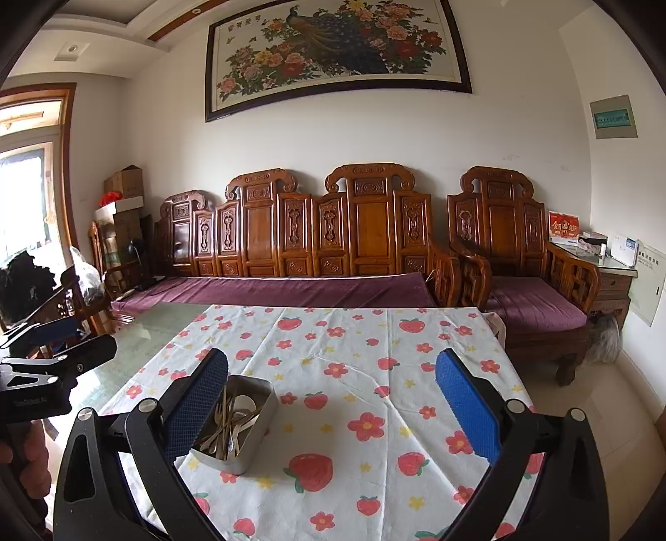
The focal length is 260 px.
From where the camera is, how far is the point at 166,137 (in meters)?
1.54

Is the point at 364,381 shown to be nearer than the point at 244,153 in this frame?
Yes

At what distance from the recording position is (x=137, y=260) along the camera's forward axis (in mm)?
1565

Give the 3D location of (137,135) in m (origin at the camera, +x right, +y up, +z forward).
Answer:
(-1.793, 1.344, 1.561)

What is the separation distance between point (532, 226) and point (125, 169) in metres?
3.11

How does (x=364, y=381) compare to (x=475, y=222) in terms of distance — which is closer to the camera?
(x=364, y=381)

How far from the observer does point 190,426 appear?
74mm

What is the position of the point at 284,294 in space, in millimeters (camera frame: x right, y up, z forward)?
(-244, -71, 1296)

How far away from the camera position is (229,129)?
4.775 feet

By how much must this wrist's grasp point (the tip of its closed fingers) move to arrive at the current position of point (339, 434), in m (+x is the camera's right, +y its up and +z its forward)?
(0.013, -0.245, 0.281)

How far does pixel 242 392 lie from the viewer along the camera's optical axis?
511mm

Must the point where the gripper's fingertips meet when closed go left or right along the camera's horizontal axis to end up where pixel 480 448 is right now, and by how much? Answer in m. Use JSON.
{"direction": "right", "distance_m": 0.050}

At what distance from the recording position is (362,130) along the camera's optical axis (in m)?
1.33

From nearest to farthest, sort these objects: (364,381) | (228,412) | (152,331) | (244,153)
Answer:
1. (228,412)
2. (364,381)
3. (152,331)
4. (244,153)

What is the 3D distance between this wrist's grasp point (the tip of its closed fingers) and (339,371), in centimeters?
48.7

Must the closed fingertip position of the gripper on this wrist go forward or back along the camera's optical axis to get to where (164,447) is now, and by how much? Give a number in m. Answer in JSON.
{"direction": "back", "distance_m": 0.073}

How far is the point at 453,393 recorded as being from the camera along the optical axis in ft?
0.31

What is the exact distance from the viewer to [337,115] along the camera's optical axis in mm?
1320

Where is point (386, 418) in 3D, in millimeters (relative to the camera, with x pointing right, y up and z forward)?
(105, -265, 434)

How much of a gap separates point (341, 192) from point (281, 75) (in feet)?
3.04

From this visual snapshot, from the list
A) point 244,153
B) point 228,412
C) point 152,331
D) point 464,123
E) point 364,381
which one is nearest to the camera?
point 228,412

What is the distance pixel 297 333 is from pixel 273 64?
1.69m

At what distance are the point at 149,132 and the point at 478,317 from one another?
2.65m

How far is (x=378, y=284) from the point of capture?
52.31 inches

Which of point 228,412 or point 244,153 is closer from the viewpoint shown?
point 228,412

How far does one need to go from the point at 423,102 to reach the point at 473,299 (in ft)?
3.82

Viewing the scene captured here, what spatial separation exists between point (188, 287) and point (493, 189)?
2.00 metres
